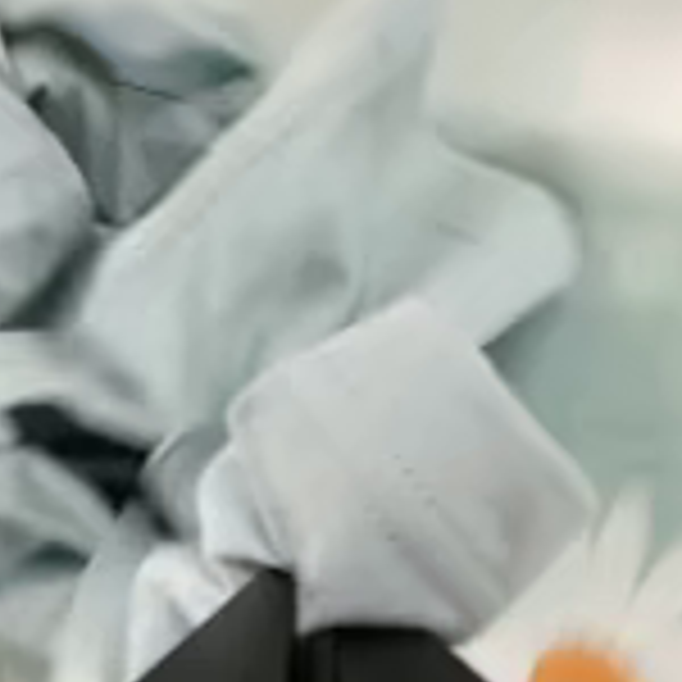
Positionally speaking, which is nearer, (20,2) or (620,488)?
(620,488)

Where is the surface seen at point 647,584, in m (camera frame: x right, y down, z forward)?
(0.086, 0.068, 0.294)

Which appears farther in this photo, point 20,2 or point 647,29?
point 20,2

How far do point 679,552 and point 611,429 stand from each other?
0.124 ft

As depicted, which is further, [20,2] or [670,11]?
[20,2]

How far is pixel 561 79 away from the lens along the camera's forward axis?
0.959 feet

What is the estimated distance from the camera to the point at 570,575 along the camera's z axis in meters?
0.308

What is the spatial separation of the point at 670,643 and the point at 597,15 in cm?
17.2

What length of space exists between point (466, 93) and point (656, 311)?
0.086m

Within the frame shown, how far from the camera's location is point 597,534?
302mm

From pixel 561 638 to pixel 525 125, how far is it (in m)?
0.151

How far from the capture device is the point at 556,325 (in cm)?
30.4

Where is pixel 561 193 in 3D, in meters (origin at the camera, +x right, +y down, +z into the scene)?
(0.062, -0.042, 0.299)

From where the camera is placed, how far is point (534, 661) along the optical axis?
31.7 cm

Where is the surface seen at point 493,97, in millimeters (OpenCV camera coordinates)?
(44, -71, 308)

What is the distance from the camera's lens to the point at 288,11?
341 mm

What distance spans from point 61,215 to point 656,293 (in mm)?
214

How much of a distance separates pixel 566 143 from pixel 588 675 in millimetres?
154

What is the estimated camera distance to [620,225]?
0.946 feet

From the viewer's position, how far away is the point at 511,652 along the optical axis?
12.61 inches

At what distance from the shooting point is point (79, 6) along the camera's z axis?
0.394 m
